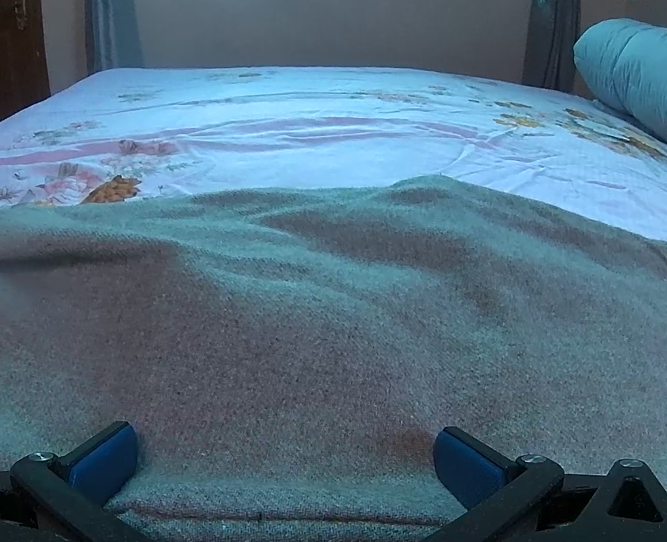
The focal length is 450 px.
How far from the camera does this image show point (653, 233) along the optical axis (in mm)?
326

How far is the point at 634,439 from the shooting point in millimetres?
134

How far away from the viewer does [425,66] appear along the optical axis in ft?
5.269

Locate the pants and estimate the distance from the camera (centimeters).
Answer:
(288,329), 17.1 centimeters

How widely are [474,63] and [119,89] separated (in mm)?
1334

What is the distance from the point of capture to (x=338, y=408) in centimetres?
14.4

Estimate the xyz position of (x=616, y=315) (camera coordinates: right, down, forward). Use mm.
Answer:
(150, 18, 204)

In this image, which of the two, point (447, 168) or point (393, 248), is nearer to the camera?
point (393, 248)

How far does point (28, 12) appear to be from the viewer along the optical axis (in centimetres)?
130.0

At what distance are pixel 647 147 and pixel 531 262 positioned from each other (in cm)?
70.6

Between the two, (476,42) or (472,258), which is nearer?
(472,258)

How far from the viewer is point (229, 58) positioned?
153.5cm

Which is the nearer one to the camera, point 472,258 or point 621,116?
point 472,258

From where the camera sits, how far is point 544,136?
22.03 inches

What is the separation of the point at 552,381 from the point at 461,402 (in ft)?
0.143

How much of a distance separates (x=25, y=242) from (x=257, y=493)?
0.168m

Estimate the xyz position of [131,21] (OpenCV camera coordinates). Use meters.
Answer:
(-0.719, -0.967, 1.389)

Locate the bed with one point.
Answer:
(288, 111)

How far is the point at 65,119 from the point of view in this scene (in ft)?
2.001
